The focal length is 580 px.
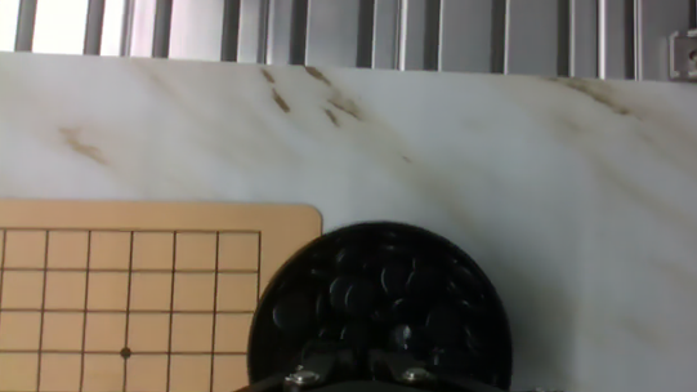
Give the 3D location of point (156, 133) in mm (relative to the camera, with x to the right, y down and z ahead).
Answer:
(-112, -36, 345)

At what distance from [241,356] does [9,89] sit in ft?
0.675

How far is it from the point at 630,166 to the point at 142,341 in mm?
298

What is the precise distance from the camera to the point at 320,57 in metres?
0.350

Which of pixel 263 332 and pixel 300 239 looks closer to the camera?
pixel 263 332

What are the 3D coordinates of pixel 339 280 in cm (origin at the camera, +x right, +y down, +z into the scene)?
(-0.5, 4.3, 29.4)

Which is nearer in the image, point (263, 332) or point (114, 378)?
point (263, 332)

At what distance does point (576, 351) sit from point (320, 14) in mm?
247

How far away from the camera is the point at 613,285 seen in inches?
13.01

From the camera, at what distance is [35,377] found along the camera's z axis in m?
0.330

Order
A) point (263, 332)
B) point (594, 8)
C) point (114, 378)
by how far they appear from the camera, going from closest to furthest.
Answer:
point (263, 332), point (114, 378), point (594, 8)

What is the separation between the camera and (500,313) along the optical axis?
0.284m

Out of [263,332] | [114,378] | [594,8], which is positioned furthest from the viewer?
[594,8]

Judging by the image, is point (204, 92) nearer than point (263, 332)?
No

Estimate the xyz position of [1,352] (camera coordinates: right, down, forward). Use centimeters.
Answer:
(-19.2, 8.7, 33.1)

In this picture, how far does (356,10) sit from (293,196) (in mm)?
119

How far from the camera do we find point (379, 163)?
34.0 cm

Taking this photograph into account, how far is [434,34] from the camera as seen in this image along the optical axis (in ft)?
1.149

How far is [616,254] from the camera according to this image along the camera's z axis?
332mm

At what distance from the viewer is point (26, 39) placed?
35.4 centimetres

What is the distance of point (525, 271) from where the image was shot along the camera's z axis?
0.332 metres

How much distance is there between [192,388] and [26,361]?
0.307 feet

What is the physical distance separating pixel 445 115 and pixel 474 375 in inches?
5.84
